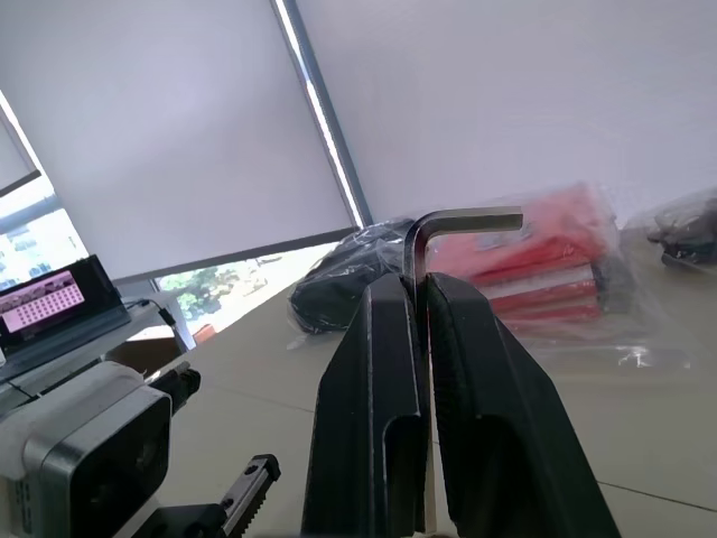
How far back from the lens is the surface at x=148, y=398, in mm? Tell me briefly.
Its depth is about 156mm.

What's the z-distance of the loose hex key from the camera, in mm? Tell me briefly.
Maybe 101mm.

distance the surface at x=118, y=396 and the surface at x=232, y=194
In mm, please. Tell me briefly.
Approximately 1008mm.

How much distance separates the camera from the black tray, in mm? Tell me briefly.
This photo doesn't show any black tray.

